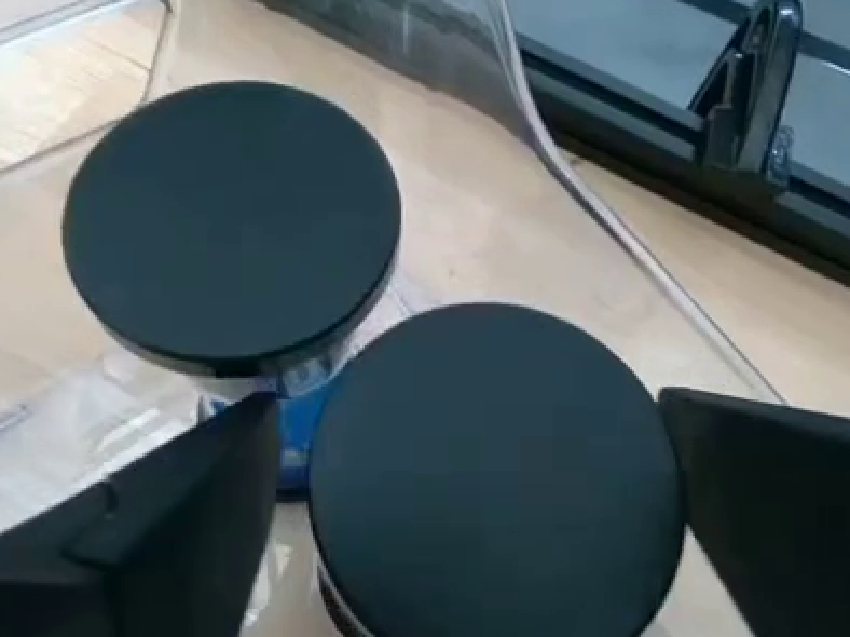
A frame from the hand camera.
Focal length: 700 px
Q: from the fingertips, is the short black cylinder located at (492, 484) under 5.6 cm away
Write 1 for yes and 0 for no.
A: 1
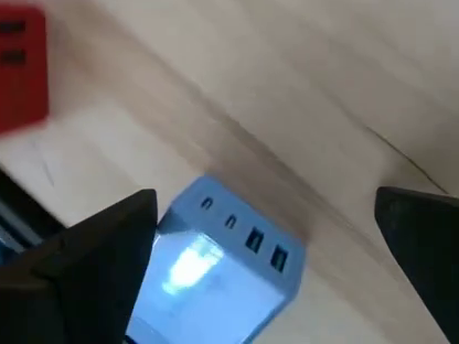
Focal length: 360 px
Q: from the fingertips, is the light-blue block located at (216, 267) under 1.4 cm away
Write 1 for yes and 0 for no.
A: 0
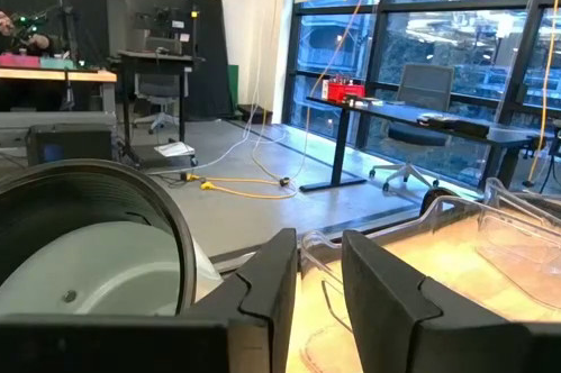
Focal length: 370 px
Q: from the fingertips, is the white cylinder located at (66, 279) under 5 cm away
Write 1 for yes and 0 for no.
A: 0
